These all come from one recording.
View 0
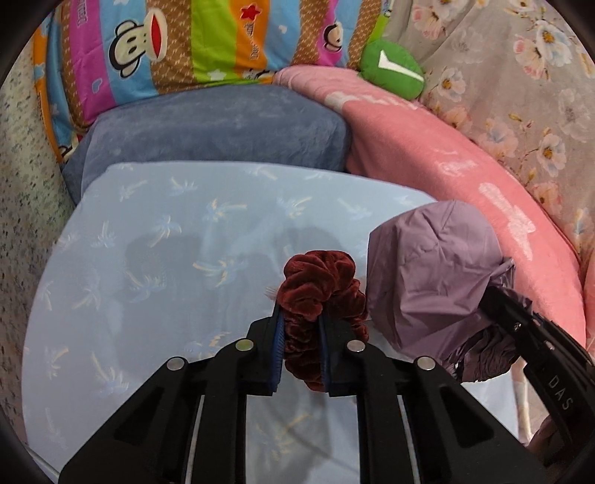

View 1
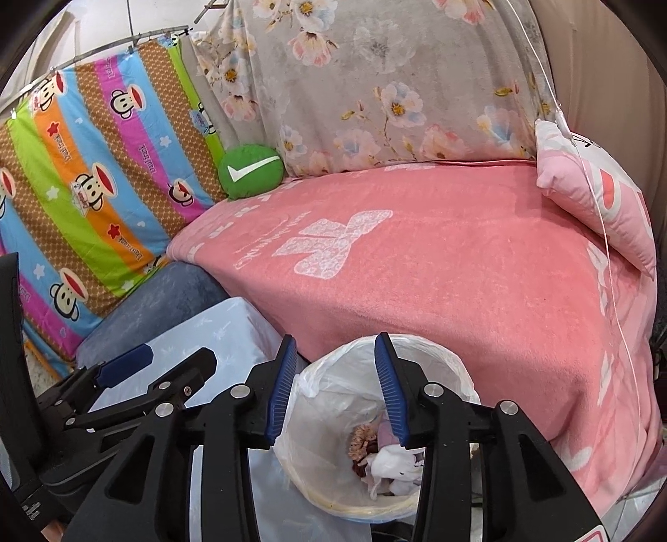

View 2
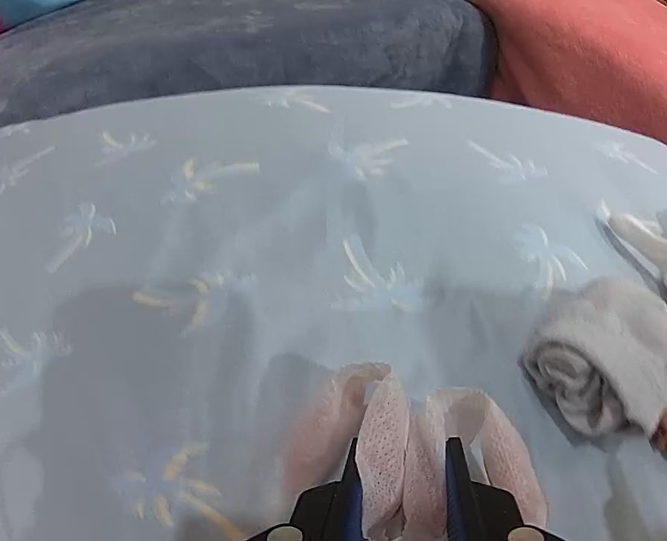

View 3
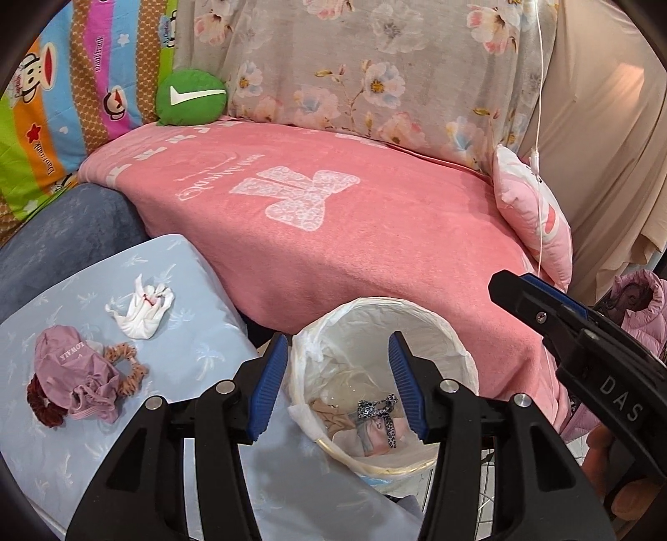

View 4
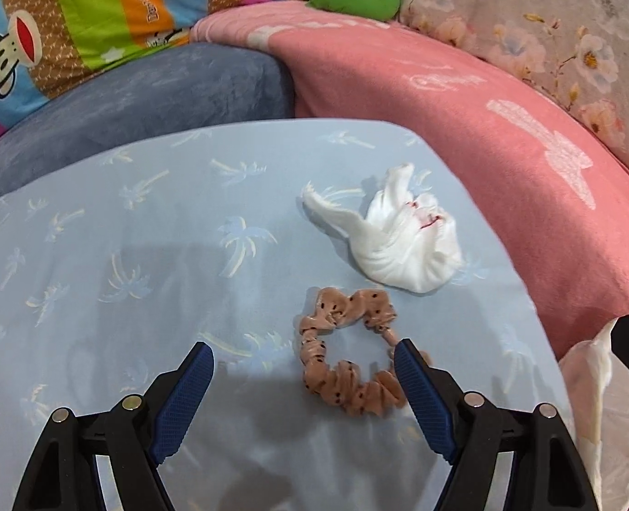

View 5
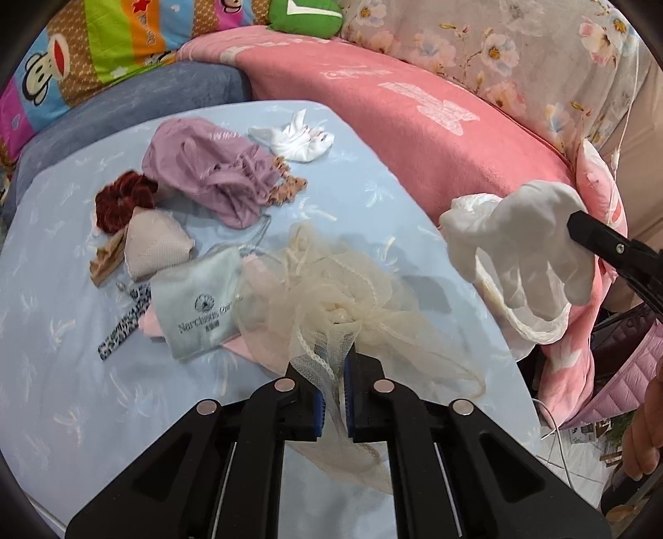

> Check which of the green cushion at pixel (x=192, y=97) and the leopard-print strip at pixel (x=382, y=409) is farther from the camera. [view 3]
The green cushion
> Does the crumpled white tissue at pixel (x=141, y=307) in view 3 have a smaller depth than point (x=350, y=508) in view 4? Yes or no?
No
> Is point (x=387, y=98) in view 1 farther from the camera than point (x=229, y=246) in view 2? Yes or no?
Yes
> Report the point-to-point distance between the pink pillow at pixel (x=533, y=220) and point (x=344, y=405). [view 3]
0.606 meters
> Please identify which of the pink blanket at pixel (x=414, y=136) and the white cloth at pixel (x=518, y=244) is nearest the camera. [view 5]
The white cloth
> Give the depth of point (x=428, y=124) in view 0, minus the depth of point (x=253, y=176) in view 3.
0.117 meters
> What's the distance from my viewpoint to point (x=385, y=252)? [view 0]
0.130 meters
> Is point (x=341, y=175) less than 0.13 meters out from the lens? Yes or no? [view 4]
No
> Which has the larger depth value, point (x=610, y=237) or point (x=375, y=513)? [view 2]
Point (x=610, y=237)
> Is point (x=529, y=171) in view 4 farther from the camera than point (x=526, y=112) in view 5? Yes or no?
No
